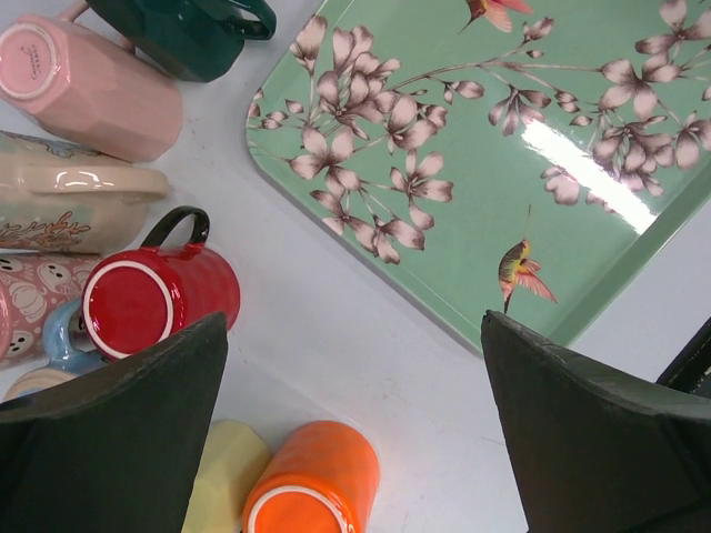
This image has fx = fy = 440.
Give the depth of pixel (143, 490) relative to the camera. 9.2 centimetres
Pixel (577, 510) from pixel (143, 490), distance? 9.0 centimetres
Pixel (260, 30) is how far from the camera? 33.4 centimetres
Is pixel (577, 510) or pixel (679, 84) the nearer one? Pixel (577, 510)
